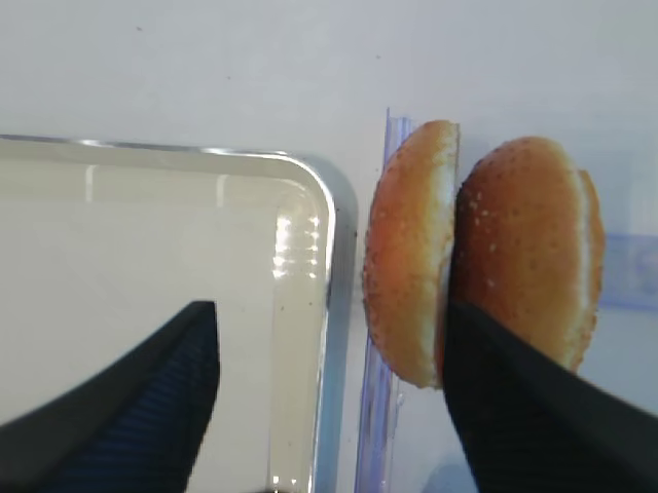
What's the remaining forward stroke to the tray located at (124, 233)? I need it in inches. Around 5.6 in
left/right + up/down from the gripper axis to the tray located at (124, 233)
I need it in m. 0.108 m to the left, 0.031 m down
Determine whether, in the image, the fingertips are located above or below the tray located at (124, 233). Below
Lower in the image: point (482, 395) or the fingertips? Point (482, 395)
